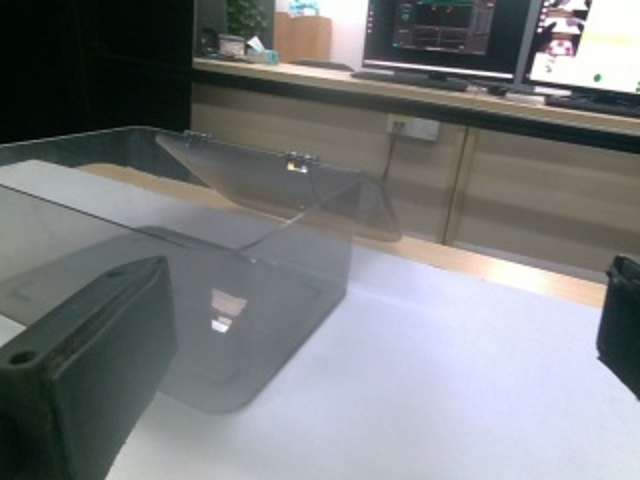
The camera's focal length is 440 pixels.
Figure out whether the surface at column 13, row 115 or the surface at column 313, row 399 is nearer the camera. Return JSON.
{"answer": "surface at column 313, row 399"}
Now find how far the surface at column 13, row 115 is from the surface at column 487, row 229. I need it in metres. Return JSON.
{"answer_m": 1.52}
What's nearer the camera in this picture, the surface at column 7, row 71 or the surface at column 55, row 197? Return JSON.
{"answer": "surface at column 55, row 197"}
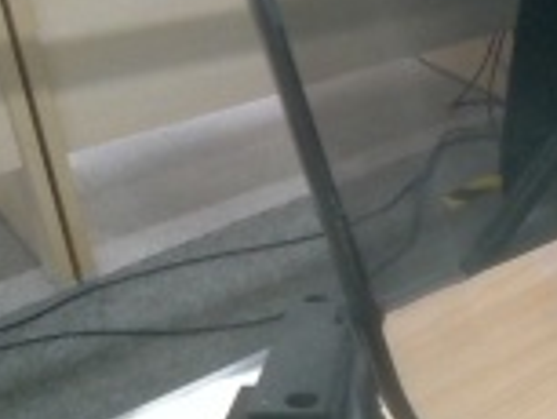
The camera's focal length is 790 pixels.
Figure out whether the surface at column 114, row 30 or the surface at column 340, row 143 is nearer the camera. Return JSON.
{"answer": "surface at column 340, row 143"}
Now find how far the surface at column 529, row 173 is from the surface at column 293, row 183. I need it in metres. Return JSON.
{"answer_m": 1.62}
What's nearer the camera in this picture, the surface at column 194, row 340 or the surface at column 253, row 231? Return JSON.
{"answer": "surface at column 194, row 340"}
